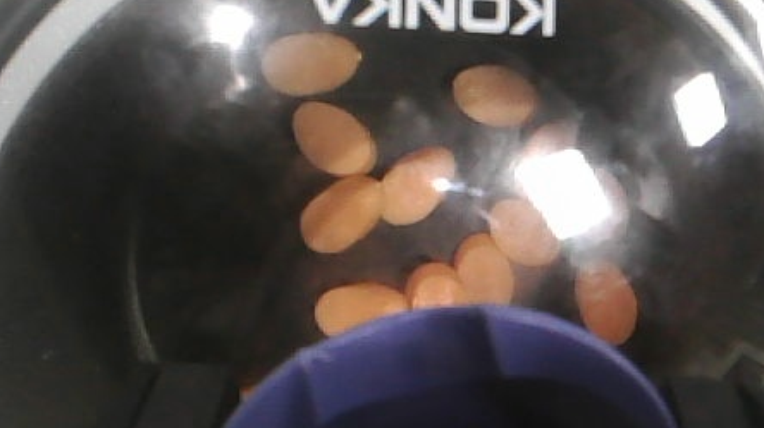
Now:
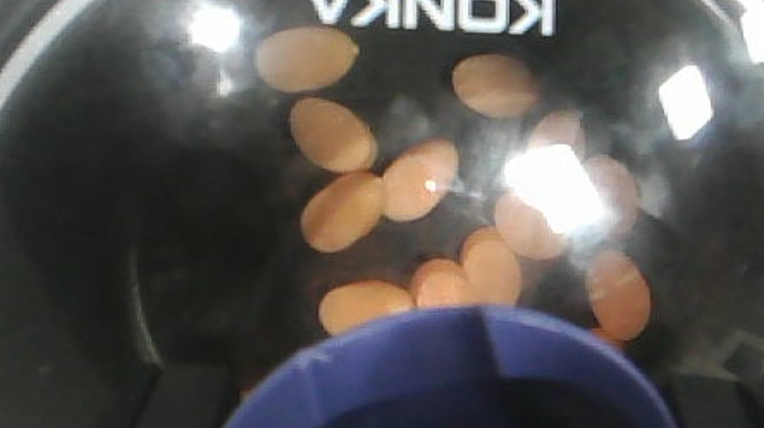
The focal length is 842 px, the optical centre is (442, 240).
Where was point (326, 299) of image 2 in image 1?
[322, 300]
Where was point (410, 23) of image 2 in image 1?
[411, 23]
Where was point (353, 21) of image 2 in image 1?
[355, 21]
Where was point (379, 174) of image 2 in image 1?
[378, 178]
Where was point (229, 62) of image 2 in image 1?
[232, 63]
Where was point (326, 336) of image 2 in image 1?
[323, 336]
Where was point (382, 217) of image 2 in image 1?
[381, 220]
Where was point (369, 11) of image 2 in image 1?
[370, 11]
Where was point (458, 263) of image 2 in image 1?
[453, 267]
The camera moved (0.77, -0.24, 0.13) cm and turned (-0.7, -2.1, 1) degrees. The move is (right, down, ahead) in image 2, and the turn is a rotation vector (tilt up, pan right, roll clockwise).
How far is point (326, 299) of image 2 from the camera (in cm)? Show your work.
In image 1: (322, 300)
Lens distortion: small
Corrected for the turn = (322, 300) rotated by (0.7, 2.1, -1) degrees = (354, 291)
Parallax in x = 354 − 326 = 28 px
Pixels from centre = 354 − 442 = -88 px
Depth = (focal length × move right − pixels from centre × move ahead) ÷ parallax = (842 × 0.77 − (-88) × 0.13) ÷ 28 = (648.34 − (-11.44)) ÷ 28 = 659.78 ÷ 28 = 23.6 cm
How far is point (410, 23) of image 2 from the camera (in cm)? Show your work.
In image 1: (411, 23)
Lens distortion: small
Corrected for the turn = (411, 23) rotated by (0.7, 2.1, -1) degrees = (438, 12)
Parallax in x = 438 − 410 = 28 px
Pixels from centre = 438 − 442 = -4 px
Depth = (focal length × move right − pixels from centre × move ahead) ÷ parallax = (842 × 0.77 − (-4) × 0.13) ÷ 28 = (648.34 − (-0.52)) ÷ 28 = 648.86 ÷ 28 = 23.2 cm
